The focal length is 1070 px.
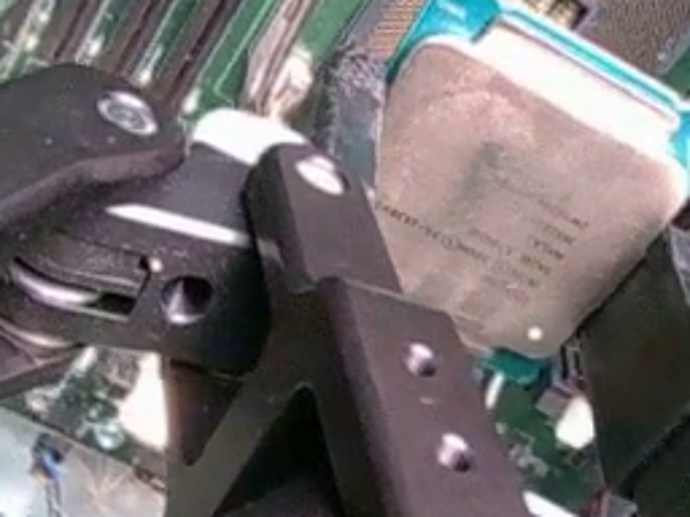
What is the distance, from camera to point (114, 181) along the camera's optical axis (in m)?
0.098

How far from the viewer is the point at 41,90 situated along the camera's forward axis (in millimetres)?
101

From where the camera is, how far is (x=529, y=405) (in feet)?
0.784

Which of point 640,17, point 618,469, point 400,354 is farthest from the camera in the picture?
point 640,17

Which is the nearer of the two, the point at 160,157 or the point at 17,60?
the point at 160,157

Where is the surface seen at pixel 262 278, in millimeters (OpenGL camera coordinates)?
(-8, -2, -107)

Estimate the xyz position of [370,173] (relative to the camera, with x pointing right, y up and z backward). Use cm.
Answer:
(0.3, 1.0, -12.2)

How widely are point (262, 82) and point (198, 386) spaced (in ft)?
0.314

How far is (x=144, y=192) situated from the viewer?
0.338ft

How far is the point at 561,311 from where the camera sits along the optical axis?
155 mm

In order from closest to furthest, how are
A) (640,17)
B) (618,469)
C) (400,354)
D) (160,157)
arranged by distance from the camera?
(400,354) → (160,157) → (618,469) → (640,17)

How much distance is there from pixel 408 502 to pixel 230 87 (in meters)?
0.141

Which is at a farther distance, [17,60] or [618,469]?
[17,60]

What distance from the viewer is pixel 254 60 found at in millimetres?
196

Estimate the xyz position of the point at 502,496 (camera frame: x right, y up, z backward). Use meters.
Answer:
(0.011, -0.017, -0.075)

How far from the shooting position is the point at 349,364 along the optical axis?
0.264ft

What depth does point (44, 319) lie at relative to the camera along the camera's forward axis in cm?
10.2

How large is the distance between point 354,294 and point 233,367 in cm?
2.8

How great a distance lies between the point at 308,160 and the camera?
112 millimetres

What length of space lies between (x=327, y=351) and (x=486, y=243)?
0.225ft

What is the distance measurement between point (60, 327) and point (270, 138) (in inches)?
1.38

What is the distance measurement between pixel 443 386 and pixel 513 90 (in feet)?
0.206
